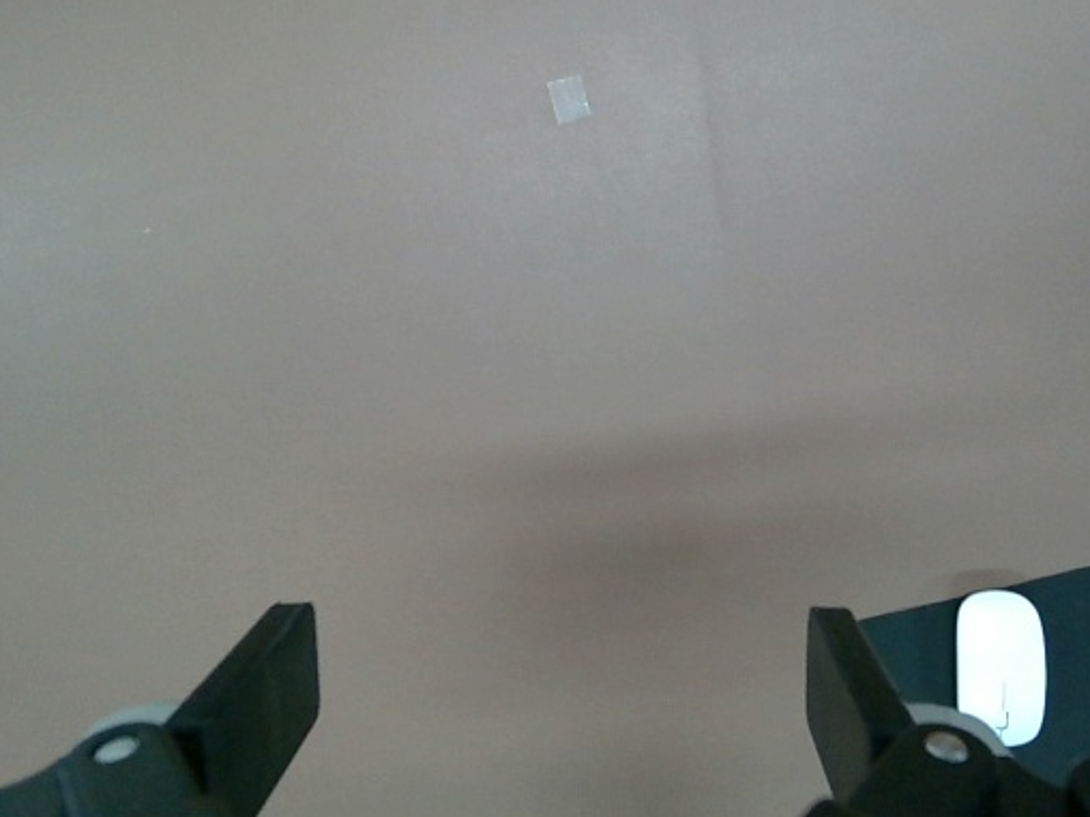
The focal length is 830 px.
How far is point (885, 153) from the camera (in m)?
0.559
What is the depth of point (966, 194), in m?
0.557
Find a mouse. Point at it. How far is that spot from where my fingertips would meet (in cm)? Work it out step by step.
Where the fingertips would meet: pixel (563, 625), depth ≈ 16.4 cm
Mouse: pixel (1003, 661), depth ≈ 56.0 cm
Forward = object depth - fingertip depth = 56.0 - 16.4 = 39.6 cm
Right of the fingertips ≈ 27.3 cm
Down from the fingertips ≈ 17.5 cm
Total distance = √(forward² + right² + down²) = √(39.6² + 27.3² + 17.5²) = 51.2 cm
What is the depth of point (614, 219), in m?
0.579
